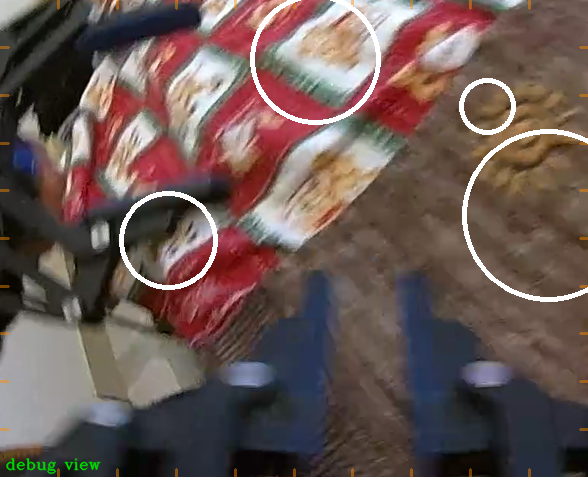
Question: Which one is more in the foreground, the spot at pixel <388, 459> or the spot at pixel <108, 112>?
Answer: That would be the spot at pixel <388, 459>.

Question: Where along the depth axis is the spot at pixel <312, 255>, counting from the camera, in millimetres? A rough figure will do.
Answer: Depth: 197 millimeters.

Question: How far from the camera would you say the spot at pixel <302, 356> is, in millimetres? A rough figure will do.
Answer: 91 millimeters from the camera.

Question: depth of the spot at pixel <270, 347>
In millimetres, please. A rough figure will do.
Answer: 94 millimeters from the camera.

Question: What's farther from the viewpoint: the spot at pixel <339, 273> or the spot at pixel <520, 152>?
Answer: The farther one is the spot at pixel <339, 273>.

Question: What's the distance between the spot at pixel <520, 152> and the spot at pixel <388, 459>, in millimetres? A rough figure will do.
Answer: Estimated: 117 millimeters.

